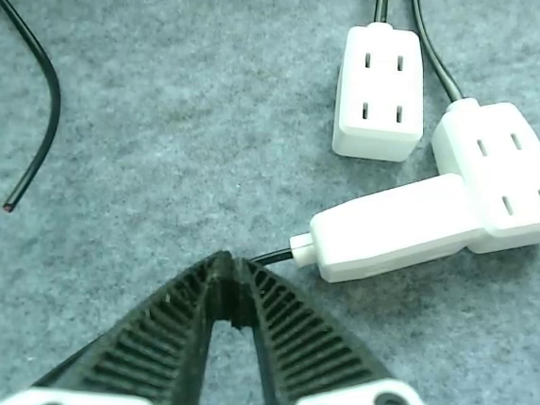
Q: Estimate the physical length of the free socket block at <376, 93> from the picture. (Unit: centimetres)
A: 5.4 centimetres.
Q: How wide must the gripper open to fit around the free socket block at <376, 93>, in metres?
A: 0.030 metres.
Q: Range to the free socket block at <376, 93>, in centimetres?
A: 15.3 centimetres.
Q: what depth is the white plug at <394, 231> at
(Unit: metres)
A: 0.128 metres.
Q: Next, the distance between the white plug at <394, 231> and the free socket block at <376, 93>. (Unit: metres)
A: 0.053 metres.
